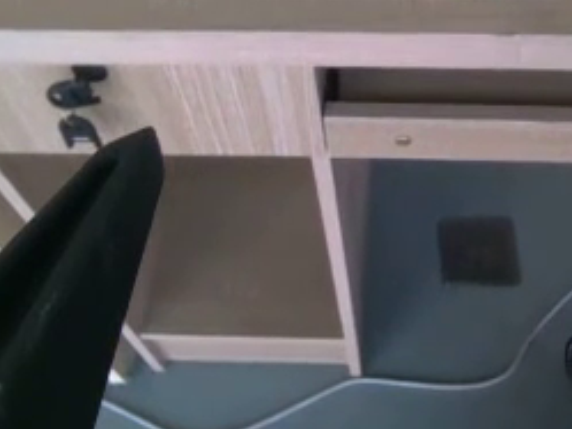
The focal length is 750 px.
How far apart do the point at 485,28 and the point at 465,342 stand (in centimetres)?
67.0

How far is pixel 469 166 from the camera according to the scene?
44.45 inches

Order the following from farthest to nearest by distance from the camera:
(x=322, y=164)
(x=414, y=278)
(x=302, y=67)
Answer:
(x=414, y=278), (x=322, y=164), (x=302, y=67)

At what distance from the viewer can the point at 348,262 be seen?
0.74 m

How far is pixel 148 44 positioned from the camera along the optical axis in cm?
42.7

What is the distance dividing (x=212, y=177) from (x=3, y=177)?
44.3 centimetres

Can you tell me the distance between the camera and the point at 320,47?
414mm

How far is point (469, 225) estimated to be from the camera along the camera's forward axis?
1.08m

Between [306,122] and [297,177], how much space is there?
542 millimetres

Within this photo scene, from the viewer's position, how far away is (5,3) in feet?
1.46

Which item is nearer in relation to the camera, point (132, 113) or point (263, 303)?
point (132, 113)

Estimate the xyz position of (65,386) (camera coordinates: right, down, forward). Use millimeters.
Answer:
(-27, 22, 99)

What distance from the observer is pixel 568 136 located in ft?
1.61

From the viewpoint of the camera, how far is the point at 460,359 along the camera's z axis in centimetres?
98.6

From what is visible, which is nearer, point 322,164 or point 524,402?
point 322,164

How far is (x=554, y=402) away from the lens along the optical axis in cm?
94.0

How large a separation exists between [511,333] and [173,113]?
656mm

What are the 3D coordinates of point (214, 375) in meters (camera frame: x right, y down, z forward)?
(-0.090, 0.212, 1.021)

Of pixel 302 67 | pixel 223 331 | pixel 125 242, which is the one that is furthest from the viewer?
pixel 223 331

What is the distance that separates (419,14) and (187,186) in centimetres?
67.3

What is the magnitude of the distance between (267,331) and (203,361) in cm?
13.8

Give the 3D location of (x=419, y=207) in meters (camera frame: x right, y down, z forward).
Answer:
(0.198, -0.009, 1.101)
